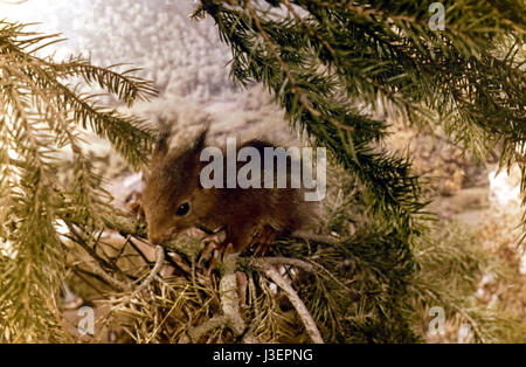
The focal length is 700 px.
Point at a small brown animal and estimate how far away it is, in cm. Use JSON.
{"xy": [216, 205], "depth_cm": 67.3}
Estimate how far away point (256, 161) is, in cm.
67.1
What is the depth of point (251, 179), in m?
0.671
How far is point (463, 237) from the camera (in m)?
0.876
